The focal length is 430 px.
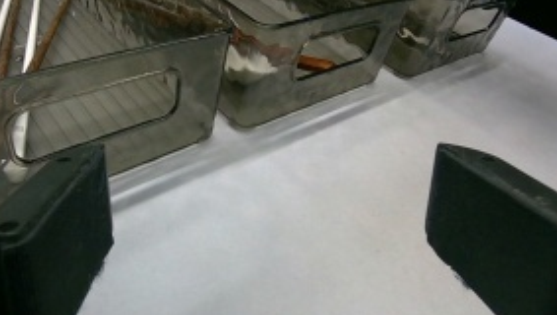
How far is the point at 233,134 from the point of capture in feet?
0.90

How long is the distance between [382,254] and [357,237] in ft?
0.05

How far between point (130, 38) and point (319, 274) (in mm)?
216

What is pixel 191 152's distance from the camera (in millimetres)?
254

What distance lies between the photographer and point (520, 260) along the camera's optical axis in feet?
0.26

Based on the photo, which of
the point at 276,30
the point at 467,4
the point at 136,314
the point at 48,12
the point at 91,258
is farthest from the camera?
the point at 467,4

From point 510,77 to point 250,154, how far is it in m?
0.30

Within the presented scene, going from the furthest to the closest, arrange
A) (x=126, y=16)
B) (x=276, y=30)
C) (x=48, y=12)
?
(x=48, y=12), (x=126, y=16), (x=276, y=30)

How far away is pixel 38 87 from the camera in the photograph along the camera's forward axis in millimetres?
158

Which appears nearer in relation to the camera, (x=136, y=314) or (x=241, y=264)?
(x=136, y=314)

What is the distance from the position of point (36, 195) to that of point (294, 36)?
19.6 cm

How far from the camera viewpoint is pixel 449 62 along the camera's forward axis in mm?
420

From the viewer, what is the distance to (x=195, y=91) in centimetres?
22.6

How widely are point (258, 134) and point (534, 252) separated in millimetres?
216

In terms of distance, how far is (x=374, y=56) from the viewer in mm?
333

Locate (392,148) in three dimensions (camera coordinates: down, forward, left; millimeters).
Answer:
(-7, 305, -78)

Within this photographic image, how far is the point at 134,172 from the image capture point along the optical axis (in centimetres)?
23.2

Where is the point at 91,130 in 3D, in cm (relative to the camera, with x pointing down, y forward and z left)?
(-1.6, 24.4, 11.2)

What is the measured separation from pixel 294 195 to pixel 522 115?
0.25 meters

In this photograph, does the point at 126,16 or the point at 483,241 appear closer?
the point at 483,241

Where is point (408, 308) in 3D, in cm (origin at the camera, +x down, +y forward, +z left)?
(7.1, 21.3, -6.1)

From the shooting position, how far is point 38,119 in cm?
24.0

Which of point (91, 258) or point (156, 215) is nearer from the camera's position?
point (91, 258)
